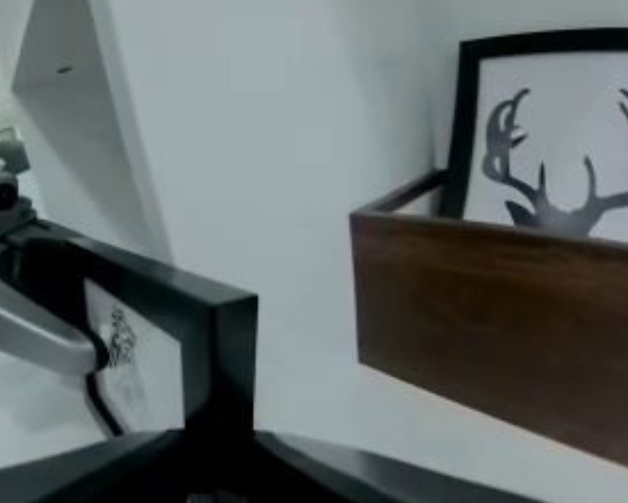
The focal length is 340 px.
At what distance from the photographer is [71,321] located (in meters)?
0.143

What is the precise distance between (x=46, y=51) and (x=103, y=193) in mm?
162

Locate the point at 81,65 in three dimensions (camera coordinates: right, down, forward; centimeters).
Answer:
(-19.9, -17.4, 24.2)

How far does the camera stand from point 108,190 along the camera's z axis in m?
0.319

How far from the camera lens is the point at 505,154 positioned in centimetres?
21.7

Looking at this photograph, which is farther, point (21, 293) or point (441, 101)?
point (441, 101)

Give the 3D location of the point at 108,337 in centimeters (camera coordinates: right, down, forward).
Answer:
(-8.7, 3.7, 12.7)

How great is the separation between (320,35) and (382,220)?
0.092 meters

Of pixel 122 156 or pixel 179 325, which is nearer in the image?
pixel 179 325

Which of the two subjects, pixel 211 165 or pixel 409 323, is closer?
pixel 211 165

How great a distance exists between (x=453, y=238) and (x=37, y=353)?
202 mm

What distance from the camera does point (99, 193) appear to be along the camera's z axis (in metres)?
0.312

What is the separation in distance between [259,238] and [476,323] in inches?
4.13

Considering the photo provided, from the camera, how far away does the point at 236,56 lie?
11.7cm

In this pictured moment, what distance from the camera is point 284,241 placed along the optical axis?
0.150m

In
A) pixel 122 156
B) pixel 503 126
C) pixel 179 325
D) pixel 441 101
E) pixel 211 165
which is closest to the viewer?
pixel 179 325

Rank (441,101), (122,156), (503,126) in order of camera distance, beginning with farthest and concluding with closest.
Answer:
(122,156)
(441,101)
(503,126)

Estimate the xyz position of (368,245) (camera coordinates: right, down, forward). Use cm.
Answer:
(2.8, -0.3, 18.1)

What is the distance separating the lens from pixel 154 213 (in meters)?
0.107

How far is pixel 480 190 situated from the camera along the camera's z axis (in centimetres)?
22.4

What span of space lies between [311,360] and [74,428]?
154 mm

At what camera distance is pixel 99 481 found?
0.054 meters

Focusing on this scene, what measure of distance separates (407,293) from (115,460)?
0.148 meters
